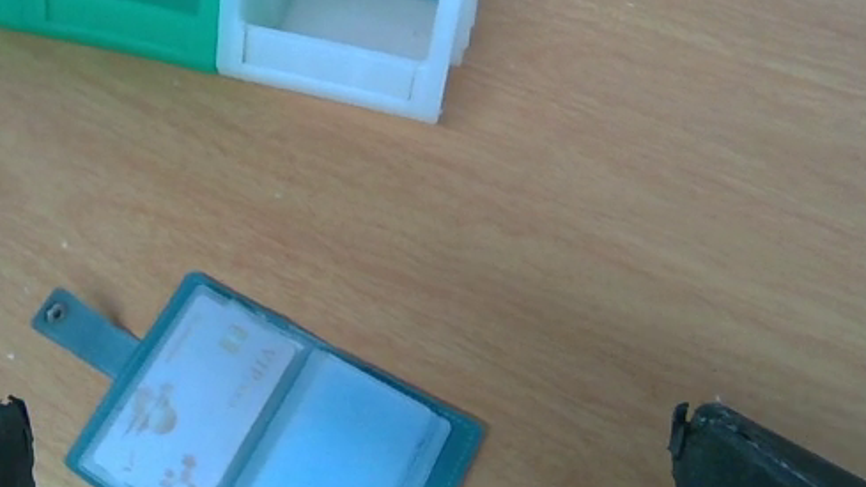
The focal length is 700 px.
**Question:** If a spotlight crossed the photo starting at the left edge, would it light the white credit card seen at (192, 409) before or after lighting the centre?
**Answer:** before

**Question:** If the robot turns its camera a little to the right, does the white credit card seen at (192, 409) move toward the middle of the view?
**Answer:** no

